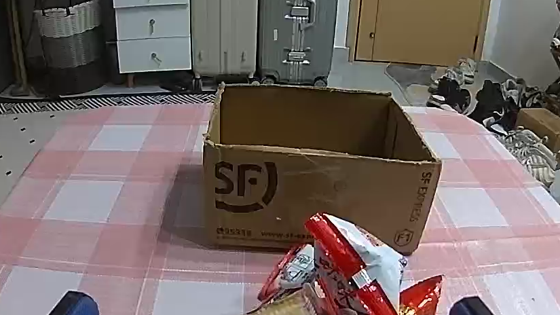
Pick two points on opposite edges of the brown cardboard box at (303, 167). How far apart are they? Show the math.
Real size ≈ 23.3 cm
Endpoints: (203, 164), (440, 172)
Size in pixels = √((440 − 203)² + (172 − 164)²) = 237 px
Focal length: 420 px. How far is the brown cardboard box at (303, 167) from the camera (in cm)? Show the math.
Depth = focal length × real size ÷ size in pixels = 420 × 23.3 ÷ 237 = 41.3 cm
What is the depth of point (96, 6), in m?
2.05
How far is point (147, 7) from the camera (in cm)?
202.2
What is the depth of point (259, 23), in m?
2.15
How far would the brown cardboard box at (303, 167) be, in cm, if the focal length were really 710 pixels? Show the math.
Depth = focal length × real size ÷ size in pixels = 710 × 23.3 ÷ 237 = 69.8 cm
